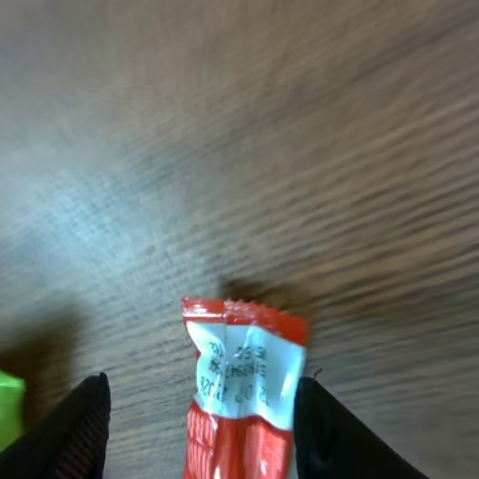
To point right at the red packet near [250, 338], I need to shift 12mm to the right and 4mm up.
Projected onto the approach axis, the distance from the fingertips to the red packet near [250, 338] comes to 15mm.
